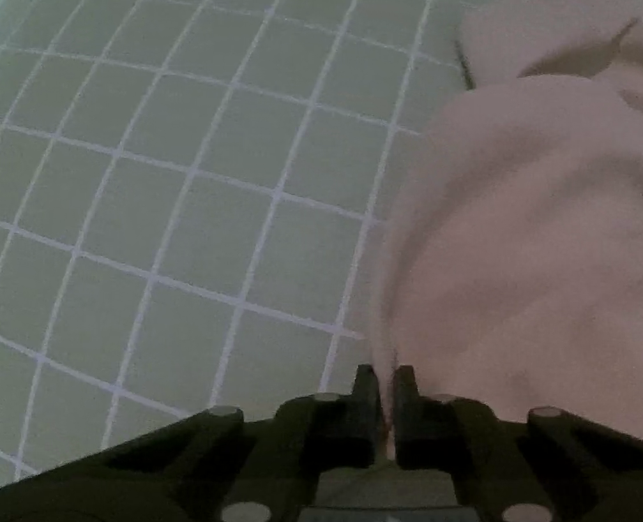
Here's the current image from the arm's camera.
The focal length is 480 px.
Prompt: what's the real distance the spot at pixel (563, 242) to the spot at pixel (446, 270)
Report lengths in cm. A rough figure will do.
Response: 5 centimetres

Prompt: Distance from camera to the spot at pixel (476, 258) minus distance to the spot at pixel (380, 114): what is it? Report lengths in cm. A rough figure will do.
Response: -5 centimetres

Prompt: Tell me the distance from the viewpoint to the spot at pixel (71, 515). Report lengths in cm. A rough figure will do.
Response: 6 centimetres

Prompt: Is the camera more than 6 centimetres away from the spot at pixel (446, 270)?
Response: yep

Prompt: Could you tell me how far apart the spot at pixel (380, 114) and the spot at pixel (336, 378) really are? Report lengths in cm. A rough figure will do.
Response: 12 centimetres

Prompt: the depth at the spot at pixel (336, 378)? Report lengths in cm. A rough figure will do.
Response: 18 centimetres

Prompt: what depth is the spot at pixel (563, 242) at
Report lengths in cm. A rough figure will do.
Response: 17 centimetres

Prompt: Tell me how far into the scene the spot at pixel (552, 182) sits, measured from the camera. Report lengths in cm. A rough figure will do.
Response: 17 centimetres

